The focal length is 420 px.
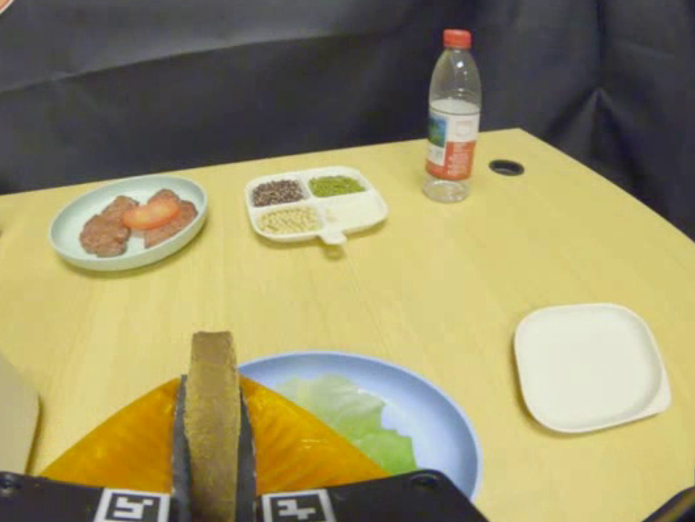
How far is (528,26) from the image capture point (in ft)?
2.48

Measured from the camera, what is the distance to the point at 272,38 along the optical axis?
64.3cm

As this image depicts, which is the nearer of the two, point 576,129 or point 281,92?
point 281,92

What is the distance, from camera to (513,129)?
0.83m

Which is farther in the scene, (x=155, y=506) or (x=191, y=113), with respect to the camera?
(x=191, y=113)

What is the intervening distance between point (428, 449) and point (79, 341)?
30.2 centimetres

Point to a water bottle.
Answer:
[455, 117]

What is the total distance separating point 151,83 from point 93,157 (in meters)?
0.19

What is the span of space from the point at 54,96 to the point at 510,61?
3.121 feet

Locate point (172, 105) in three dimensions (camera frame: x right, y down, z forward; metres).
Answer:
(-0.300, -0.312, 0.651)

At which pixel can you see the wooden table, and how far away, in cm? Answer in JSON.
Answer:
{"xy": [423, 292], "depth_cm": 40.1}

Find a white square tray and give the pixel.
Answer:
[586, 366]

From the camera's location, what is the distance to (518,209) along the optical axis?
1.743 ft

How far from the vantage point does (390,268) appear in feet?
1.42

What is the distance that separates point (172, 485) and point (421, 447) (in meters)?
0.21

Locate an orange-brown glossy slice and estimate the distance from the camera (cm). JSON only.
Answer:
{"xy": [291, 451], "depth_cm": 9.8}

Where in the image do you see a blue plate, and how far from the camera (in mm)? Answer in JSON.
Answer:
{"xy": [443, 442], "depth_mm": 247}

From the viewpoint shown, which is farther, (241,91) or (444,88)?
(241,91)

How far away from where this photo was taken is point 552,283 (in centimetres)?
40.6

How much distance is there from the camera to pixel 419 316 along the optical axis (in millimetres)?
375

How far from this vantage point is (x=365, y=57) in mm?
721

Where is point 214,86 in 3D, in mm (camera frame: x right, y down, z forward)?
(-223, -352, 658)
